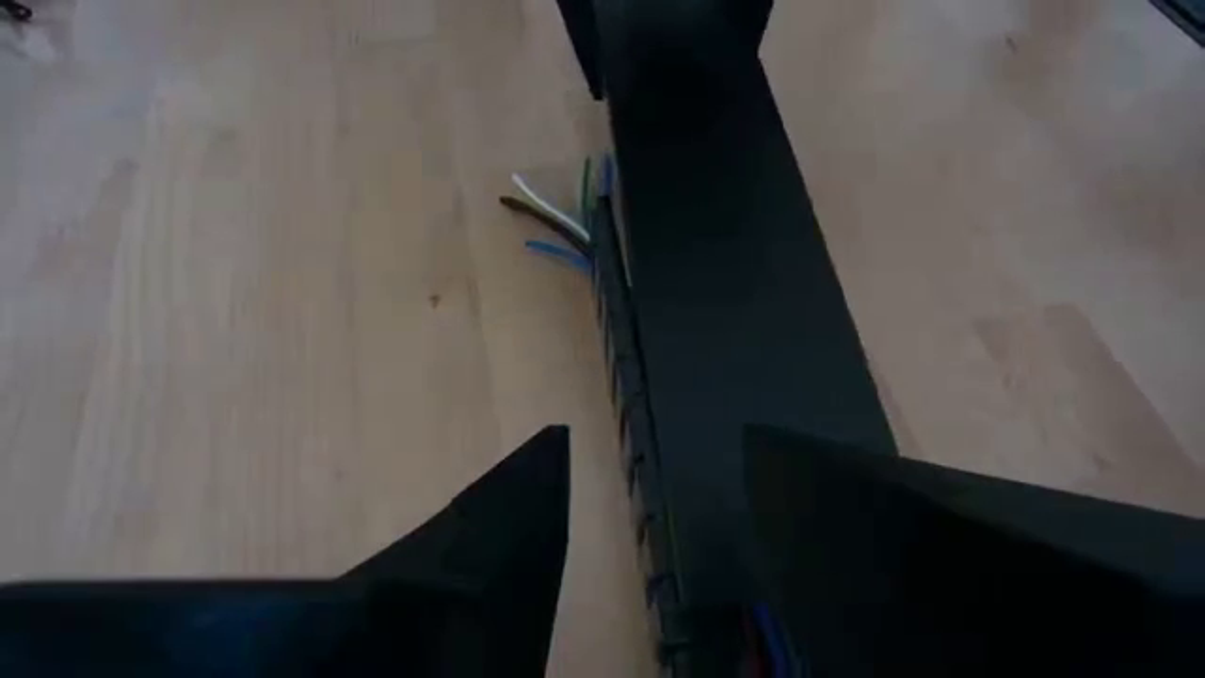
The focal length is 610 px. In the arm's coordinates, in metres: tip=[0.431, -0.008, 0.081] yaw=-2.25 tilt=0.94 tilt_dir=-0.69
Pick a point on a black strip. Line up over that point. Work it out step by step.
Black strip: pixel (725, 322)
Where the gripper would land: (654, 495)
Error right in the picture ≈ 0.019 m
Error up in the picture ≈ 0.042 m
Picture right, in the arm's axes = (cos(yaw), sin(yaw)) = (cos(-2.25), sin(-2.25)) = (-0.628, -0.778)
Picture up, in the arm's axes = (-sin(yaw), cos(yaw)) = (0.778, -0.628)
Move = error right · picture right + error up · picture up = 0.019 · (-0.628, -0.778) + 0.042 · (0.778, -0.628) = (0.021, -0.041) m
Goal = tip + move = (0.431, -0.008) + (0.021, -0.041) = (0.452, -0.049) m
Distance to move = √(0.021² + (-0.041)²) = 0.046 m
Lined up already (within 0.02 m)? 0.046 ≥ 0.02, so no
